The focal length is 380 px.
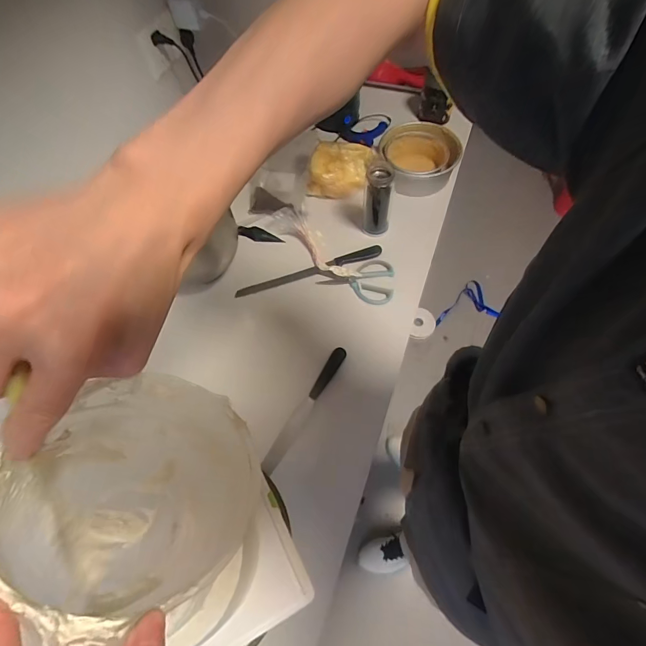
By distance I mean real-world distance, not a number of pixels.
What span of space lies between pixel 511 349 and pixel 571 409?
0.243 feet

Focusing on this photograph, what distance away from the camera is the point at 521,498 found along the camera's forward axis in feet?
0.972

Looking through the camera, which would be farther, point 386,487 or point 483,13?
point 386,487

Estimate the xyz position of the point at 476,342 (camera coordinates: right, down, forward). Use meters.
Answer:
(0.703, 0.091, 1.750)

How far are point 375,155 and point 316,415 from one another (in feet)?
2.373

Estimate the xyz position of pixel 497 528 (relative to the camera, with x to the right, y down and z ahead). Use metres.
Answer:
(0.152, 0.178, 0.331)

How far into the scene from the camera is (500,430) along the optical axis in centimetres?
32.9

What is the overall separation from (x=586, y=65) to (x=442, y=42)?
91mm

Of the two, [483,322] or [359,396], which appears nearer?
[359,396]

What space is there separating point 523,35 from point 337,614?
5.809ft

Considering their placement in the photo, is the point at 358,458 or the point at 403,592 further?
the point at 403,592

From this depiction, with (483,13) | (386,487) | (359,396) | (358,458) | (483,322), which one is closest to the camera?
(483,13)

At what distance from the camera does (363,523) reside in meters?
1.380

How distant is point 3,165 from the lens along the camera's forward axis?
53.4 centimetres

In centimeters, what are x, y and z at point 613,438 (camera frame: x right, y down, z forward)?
(15.5, 6.2, 20.3)

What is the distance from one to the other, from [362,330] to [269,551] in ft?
1.609

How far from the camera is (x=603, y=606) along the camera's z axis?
0.228 m

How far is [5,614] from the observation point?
17.4cm

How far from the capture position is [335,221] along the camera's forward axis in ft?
3.353

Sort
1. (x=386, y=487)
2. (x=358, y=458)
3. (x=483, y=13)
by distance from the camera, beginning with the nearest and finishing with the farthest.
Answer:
(x=483, y=13) < (x=358, y=458) < (x=386, y=487)

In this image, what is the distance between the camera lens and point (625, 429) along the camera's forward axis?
196 mm

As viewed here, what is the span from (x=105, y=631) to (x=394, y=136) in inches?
43.80

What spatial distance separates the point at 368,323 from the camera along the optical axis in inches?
34.85
